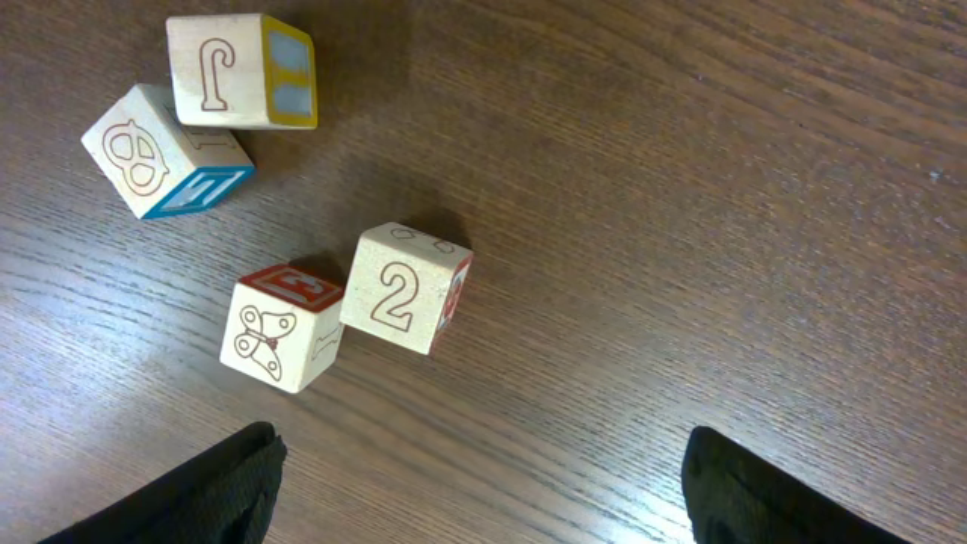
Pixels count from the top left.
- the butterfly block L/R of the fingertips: left
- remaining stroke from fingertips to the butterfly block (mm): 62
